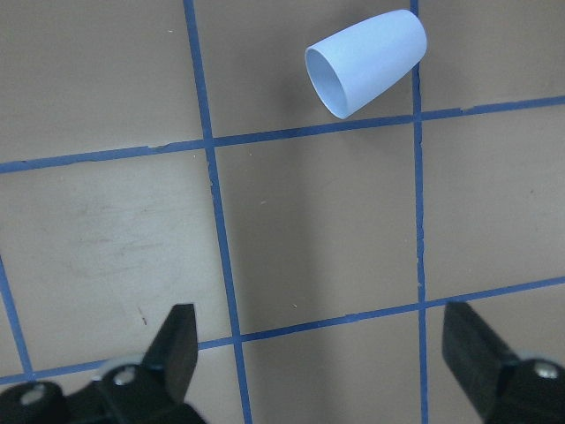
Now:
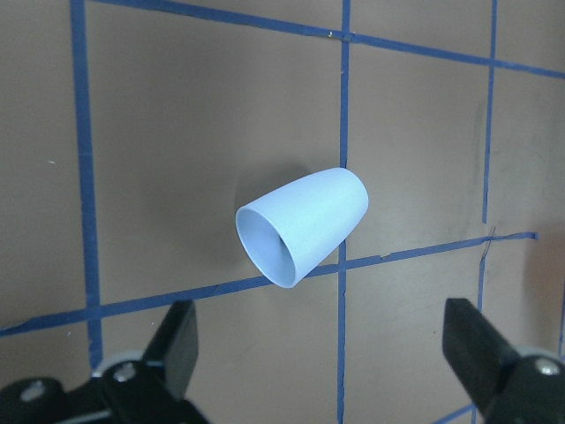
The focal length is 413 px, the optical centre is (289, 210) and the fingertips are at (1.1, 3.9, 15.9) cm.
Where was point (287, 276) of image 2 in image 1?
[341, 106]
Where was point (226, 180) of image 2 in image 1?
[298, 33]
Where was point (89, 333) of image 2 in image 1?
[207, 157]
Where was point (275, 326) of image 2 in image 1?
[352, 167]
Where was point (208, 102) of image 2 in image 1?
out of view
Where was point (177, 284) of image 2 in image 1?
[267, 125]
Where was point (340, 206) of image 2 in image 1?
[394, 43]
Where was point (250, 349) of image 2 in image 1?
[329, 184]
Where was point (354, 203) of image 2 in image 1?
[410, 43]
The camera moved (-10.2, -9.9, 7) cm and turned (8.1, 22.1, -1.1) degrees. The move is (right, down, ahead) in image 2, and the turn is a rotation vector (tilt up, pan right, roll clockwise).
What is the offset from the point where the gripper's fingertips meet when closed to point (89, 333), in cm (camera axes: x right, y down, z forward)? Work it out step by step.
In image 1: (207, 157)
Lens distortion: small
Without the rotation = (207, 157) rotated by (-8.1, -22.1, 1.1) degrees = (20, 209)
Disparity in y = 209 - 333 = -124 px
Pixels from centre = 209 - 210 = -1 px
Depth = (focal length · move down - pixels from centre · move ahead) / disparity = (413 · (-9.9) - (-1) · 7) / (-124) = (-4088.7 - (-7)) / (-124) = -4081.7 / (-124) = 32.9 cm
Right of the camera = (x - centre x) · depth / focal length = (89 - 289) · 32.9 / 413 = -15.9 cm
Down from the camera = (y - centre y) · depth / focal length = (333 - 210) · 32.9 / 413 = 9.8 cm
From the fingertips = (right, down, depth) - fingertips = (-15.9, 9.8, 32.9) - (1.1, 3.9, 15.9) = (-17.0, 5.9, 17.0) cm
Is that point where the fingertips would close? no
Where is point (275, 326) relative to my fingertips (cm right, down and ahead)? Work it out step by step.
In image 1: (352, 167)
Lens distortion: small
Without the rotation = (352, 167) rotated by (-8.1, -22.1, 1.1) degrees = (190, 226)
Disparity in y = 226 - 326 = -100 px
Pixels from centre = 226 - 210 = 16 px
Depth = (focal length · move down - pixels from centre · move ahead) / disparity = (413 · (-9.9) - 16 · 7) / (-100) = (-4088.7 - 112) / (-100) = -4200.7 / (-100) = 42.0 cm
Right of the camera = (x - centre x) · depth / focal length = (275 - 289) · 42.0 / 413 = -1.4 cm
Down from the camera = (y - centre y) · depth / focal length = (326 - 210) · 42.0 / 413 = 11.8 cm
From the fingertips = (right, down, depth) - fingertips = (-1.4, 11.8, 42.0) - (1.1, 3.9, 15.9) = (-2.5, 7.9, 26.1) cm
Is that point where the fingertips would close? no
